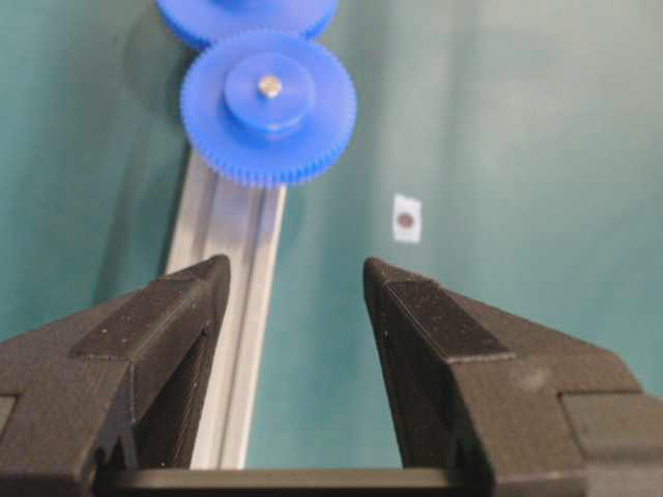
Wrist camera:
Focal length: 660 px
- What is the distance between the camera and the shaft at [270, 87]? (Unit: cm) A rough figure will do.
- Looks like 38 centimeters.
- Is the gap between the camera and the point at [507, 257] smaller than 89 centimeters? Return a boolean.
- true
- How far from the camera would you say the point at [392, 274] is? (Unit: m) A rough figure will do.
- The camera is 0.15 meters from the point at [392, 274].
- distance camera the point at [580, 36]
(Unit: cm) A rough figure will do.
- I'd say 52 centimeters.
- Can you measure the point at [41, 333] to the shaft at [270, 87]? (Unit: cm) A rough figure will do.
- The distance is about 29 centimeters.
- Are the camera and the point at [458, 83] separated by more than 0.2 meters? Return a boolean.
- true
